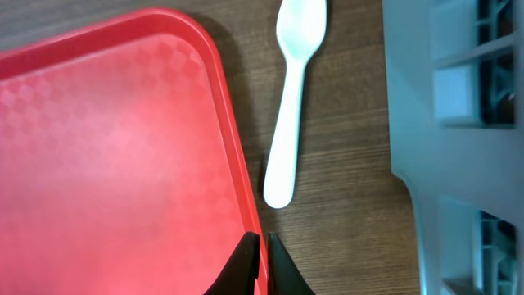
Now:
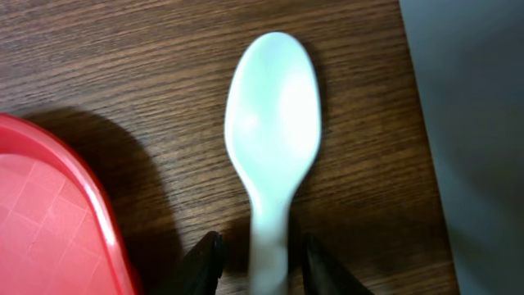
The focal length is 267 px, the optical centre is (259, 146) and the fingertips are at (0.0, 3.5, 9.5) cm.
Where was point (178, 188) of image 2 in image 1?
[248, 60]
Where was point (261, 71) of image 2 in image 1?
out of view
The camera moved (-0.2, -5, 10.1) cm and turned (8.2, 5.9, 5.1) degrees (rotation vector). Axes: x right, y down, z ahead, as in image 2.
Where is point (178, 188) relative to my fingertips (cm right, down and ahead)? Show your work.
Same point in image 1: (248, 60)
Lens distortion: small
Without the rotation = (248, 60) rotated by (-8.2, -5.9, -5.1) degrees = (215, 102)
Disparity in y = 102 − 188 = -86 px
Pixels from centre = 102 − 146 = -44 px
Depth = (focal length × move down − pixels from centre × move ahead) ÷ disparity = (267 × (-5) − (-44) × 10.1) ÷ (-86) = (-1335 − (-444.4)) ÷ (-86) = -890.6 ÷ (-86) = 10.4 cm
Right of the camera = (x − centre x) × depth ÷ focal length = (178 − 259) × 10.4 ÷ 267 = -3.2 cm
Down from the camera = (y − centre y) × depth ÷ focal length = (188 − 146) × 10.4 ÷ 267 = 1.6 cm
From the fingertips = (right, down, depth) − fingertips = (-3.2, 1.6, 10.4) − (0.0, 3.5, 9.5) = (-3.2, -1.9, 0.9) cm
Would the fingertips close on that exact spot? no
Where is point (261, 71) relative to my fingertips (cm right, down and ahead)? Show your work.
Same point in image 1: out of view, so can't triangulate
Depth ≈ 9.4 cm
Right of the camera = (x − centre x) × depth ÷ focal length = (261 − 259) × 9.4 ÷ 267 = 0.1 cm
Down from the camera = (y − centre y) × depth ÷ focal length = (71 − 146) × 9.4 ÷ 267 = -2.6 cm
From the fingertips = (right, down, depth) − fingertips = (0.1, -2.6, 9.4) − (0.0, 3.5, 9.5) = (0.1, -6.1, -0.1) cm
Would the fingertips close on that exact spot? no
